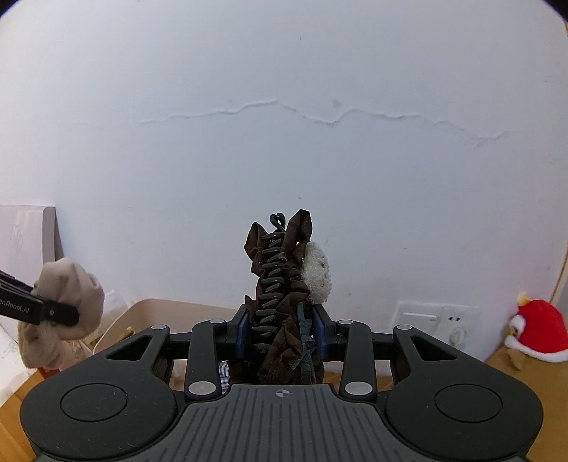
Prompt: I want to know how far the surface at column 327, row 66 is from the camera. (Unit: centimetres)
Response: Its depth is about 30.2 cm.

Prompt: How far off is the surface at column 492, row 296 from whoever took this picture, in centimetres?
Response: Its depth is about 35.1 cm.

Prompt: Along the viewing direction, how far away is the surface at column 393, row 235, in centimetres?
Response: Maybe 36.2 cm.

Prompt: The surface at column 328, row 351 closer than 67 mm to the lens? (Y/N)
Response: N

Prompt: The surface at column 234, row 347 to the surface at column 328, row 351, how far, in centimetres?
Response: Around 3.5 cm.

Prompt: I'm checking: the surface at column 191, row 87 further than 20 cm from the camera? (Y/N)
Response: Y

